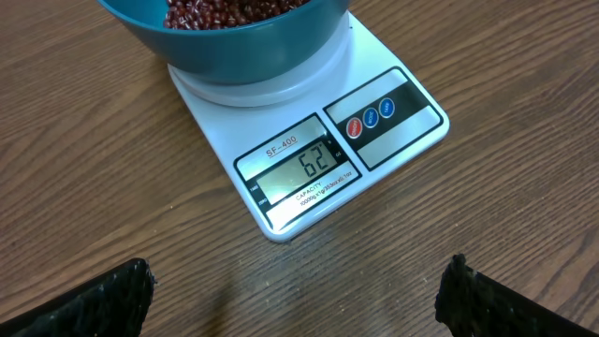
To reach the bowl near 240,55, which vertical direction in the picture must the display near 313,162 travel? up
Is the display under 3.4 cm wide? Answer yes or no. Yes.
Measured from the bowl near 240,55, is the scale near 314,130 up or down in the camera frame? down
